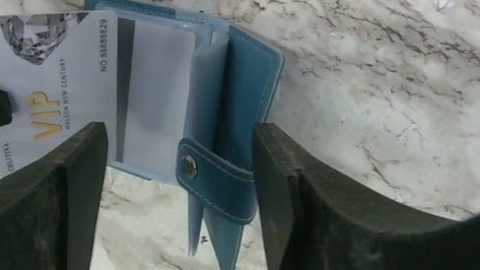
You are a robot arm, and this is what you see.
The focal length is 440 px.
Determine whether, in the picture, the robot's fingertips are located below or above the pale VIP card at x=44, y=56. below
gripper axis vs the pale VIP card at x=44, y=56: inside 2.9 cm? no
